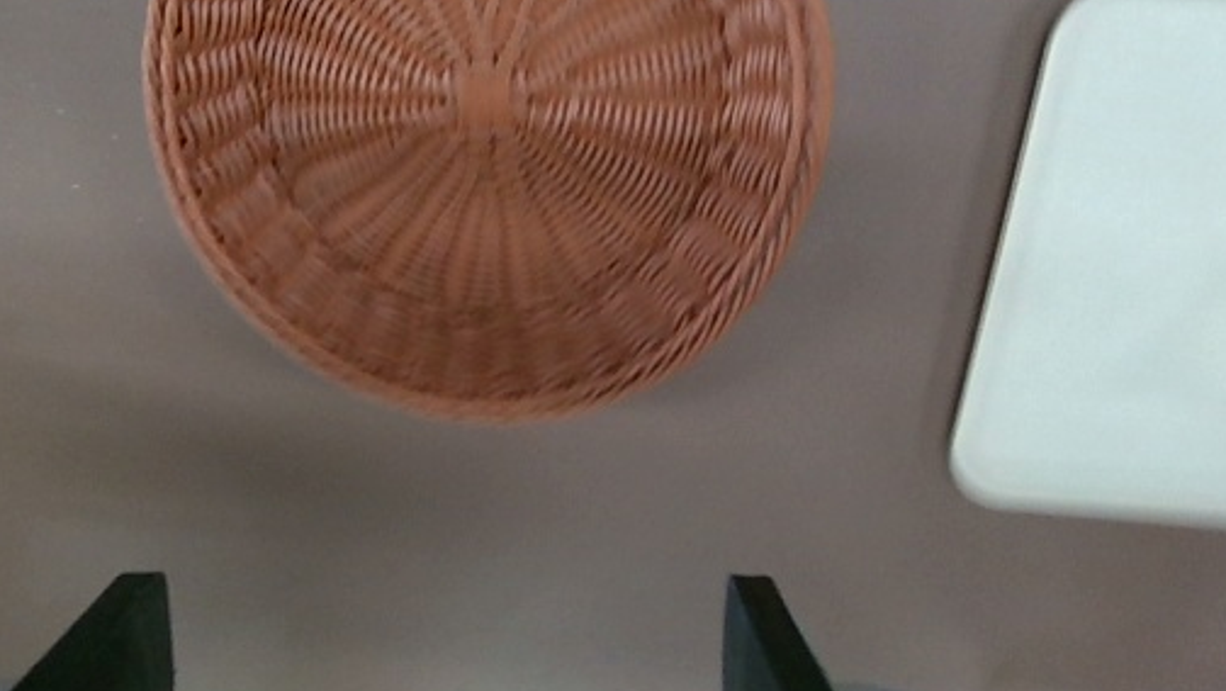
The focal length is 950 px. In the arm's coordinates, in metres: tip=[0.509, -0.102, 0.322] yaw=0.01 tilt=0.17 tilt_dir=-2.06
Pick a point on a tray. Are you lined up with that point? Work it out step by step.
Tray: pixel (1149, 251)
Going straight down, the gripper lands at: (546, 199)
Gap right in the image ≈ 0.292 m
Gap up in the image ≈ -0.028 m
Image right, in the arm's axes = (cos(yaw), sin(yaw)) = (cos(0.01), sin(0.01)) = (1.000, 0.010)
Image up, in the arm's axes = (-sin(yaw), cos(yaw)) = (-0.010, 1.000)
Move = gap right * image right + gap up * image up = 0.292 * (1.000, 0.010) + (-0.028) * (-0.010, 1.000) = (0.292, -0.025) m
Target = tip + move = (0.509, -0.102) + (0.292, -0.025) = (0.801, -0.127) m
Distance to move = sqrt(0.292^2 + (-0.025)^2) = 0.293 m
Lined up (within 0.02 m)? 0.293 >= 0.02, so no
